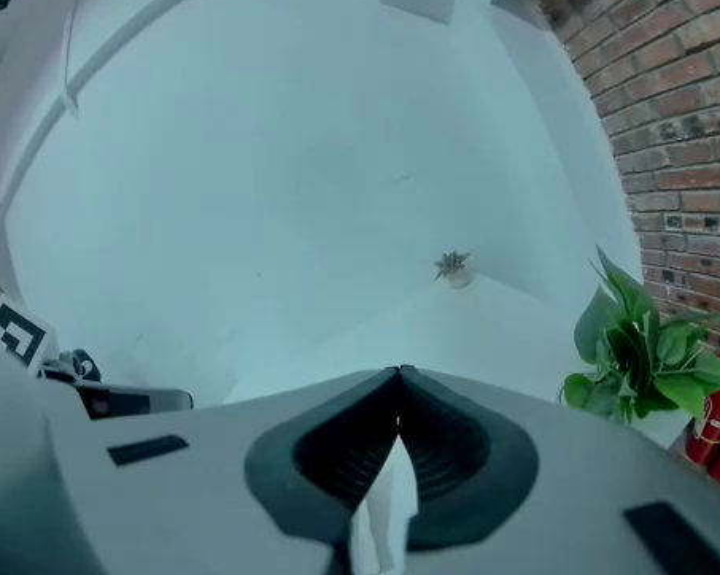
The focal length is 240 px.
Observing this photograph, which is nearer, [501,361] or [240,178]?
[501,361]

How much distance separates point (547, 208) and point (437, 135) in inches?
14.92

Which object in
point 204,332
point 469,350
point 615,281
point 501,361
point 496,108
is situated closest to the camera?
point 615,281

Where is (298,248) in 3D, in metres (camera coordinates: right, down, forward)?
(-0.163, -0.099, 0.625)

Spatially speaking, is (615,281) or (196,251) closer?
(615,281)

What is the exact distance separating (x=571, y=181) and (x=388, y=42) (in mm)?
642

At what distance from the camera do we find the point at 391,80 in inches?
19.70

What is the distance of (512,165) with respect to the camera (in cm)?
54.3

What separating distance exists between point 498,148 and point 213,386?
1148 millimetres

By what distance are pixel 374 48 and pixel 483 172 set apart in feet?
1.57

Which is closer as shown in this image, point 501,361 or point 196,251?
point 501,361

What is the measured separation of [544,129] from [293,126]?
0.65m

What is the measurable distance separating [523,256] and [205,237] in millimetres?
924

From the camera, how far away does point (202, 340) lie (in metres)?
0.70

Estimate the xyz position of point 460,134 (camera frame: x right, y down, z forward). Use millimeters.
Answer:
(264, -416, 531)

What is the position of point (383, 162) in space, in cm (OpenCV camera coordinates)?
(5.4, -31.9, 56.2)

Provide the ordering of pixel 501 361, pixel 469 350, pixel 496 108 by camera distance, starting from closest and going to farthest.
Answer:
pixel 501 361
pixel 469 350
pixel 496 108

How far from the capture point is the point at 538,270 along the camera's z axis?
622mm

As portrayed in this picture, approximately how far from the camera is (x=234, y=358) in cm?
71.1

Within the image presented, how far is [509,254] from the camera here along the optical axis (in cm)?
61.2

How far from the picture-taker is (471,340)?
35.9cm

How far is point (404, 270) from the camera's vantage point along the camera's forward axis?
0.63 meters

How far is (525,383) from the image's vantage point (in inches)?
9.17
